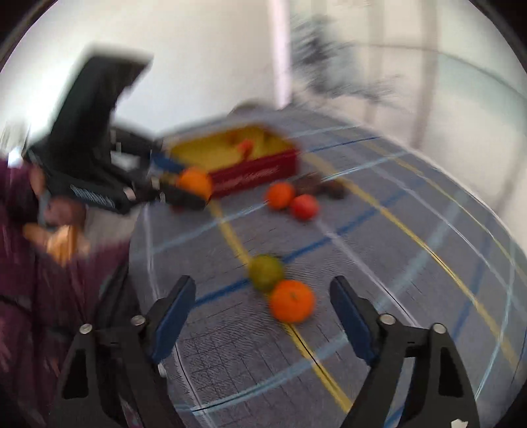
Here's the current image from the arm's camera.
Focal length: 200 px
width (the tangerine located at (x=291, y=301)) (cm): 4.1
the tangerine located at (x=291, y=301) distance from lens (cm): 16.1
